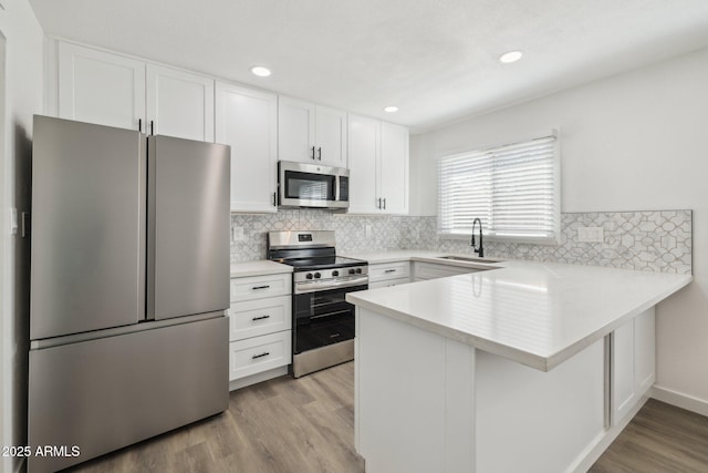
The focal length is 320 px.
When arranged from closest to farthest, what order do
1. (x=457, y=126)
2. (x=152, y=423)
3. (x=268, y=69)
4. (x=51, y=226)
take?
(x=51, y=226) < (x=152, y=423) < (x=268, y=69) < (x=457, y=126)

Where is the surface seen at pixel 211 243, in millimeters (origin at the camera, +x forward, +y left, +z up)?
(1954, 882, -41)

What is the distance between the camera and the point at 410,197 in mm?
4102

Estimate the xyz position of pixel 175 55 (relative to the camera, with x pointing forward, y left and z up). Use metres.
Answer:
(2.14, 1.21, 1.22)

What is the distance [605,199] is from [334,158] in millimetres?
2305

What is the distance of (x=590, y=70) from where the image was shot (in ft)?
7.64

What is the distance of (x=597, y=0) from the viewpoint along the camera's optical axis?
159 cm

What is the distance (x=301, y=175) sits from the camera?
2842mm

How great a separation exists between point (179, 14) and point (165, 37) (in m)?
0.28

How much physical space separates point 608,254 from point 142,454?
3.36m

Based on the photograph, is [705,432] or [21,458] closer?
[21,458]

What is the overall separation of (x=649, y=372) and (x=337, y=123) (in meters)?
3.16

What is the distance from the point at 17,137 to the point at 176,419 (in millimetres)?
1677

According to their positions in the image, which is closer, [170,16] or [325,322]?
[170,16]

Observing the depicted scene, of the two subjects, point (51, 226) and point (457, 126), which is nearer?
point (51, 226)

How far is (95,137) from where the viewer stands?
1.60 meters

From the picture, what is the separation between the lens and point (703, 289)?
206cm

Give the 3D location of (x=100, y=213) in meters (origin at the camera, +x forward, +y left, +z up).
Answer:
(1.61, 1.29, 0.12)

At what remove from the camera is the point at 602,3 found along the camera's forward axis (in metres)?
1.62

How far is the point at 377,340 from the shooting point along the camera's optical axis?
1351mm

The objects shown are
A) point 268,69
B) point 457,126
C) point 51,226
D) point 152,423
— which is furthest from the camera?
point 457,126

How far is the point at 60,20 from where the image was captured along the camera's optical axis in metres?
1.76

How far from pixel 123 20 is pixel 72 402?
205cm
